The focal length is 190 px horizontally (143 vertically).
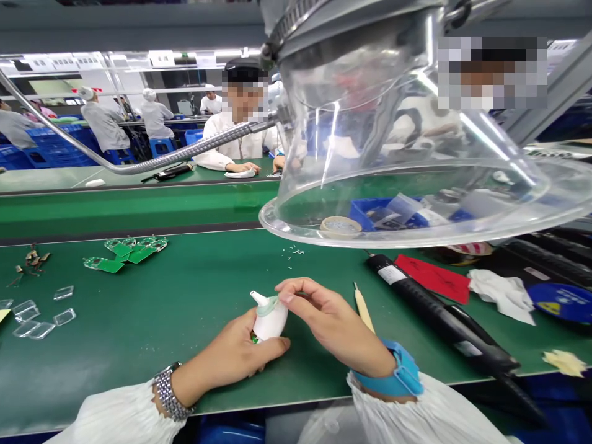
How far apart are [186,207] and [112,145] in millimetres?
3300

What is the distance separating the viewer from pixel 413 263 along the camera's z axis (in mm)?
442

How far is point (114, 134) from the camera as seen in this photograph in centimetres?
227.1

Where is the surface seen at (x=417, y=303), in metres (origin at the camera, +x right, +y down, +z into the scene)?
(0.165, 0.157, 0.344)

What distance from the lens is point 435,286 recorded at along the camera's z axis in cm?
39.8

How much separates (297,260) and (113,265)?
1.170 ft

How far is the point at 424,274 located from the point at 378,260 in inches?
3.28

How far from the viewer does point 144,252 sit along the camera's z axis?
1.064 feet

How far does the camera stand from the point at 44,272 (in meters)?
0.25

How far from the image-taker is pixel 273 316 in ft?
0.72

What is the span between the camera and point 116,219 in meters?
0.43

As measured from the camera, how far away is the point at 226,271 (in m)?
0.34

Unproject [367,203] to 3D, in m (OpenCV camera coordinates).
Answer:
(0.151, -0.055, 0.511)

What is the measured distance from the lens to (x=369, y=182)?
969 millimetres

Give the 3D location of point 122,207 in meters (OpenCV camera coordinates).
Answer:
(-0.505, -0.058, 0.456)
